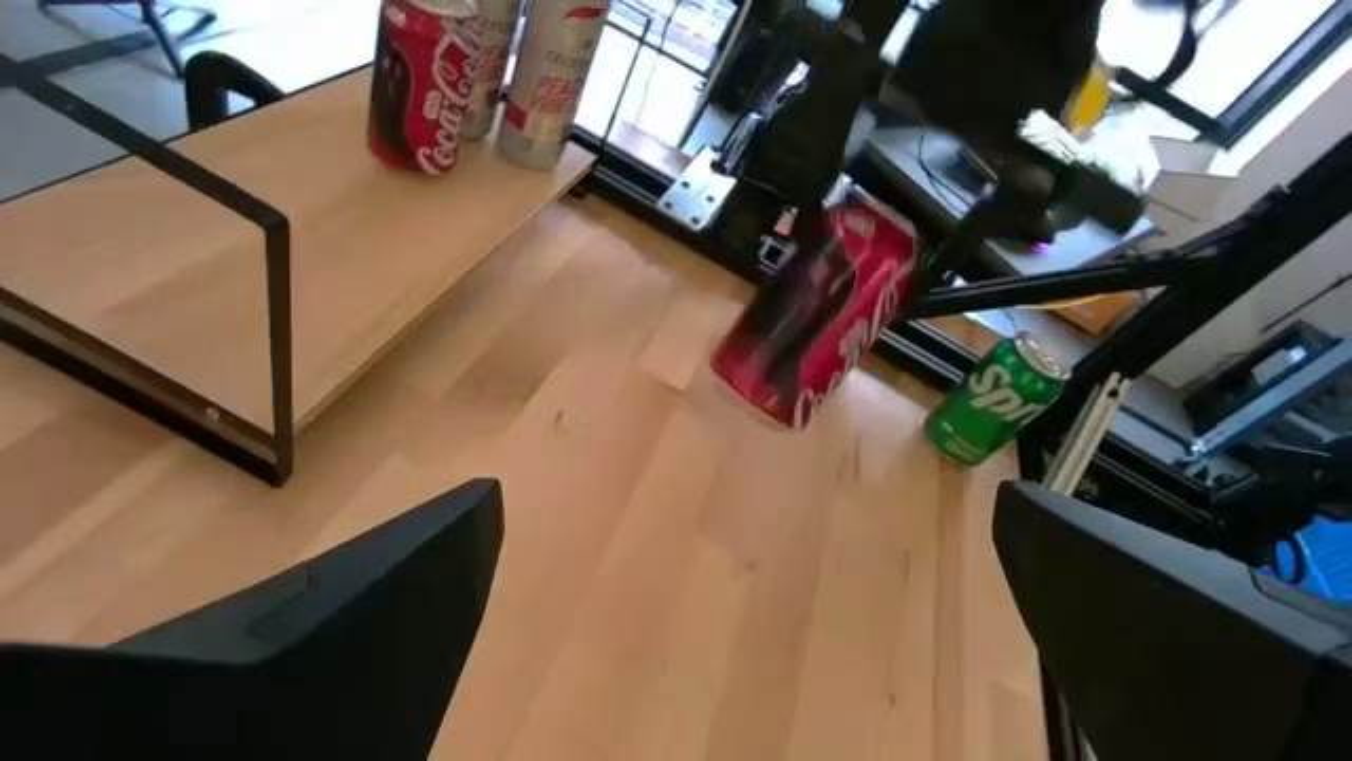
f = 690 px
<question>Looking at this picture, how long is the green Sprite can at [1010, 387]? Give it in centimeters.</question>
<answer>12.6 cm.</answer>
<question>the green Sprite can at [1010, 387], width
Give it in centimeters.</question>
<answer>6.1 cm.</answer>
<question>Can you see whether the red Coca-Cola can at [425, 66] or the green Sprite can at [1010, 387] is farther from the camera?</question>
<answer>The green Sprite can.</answer>
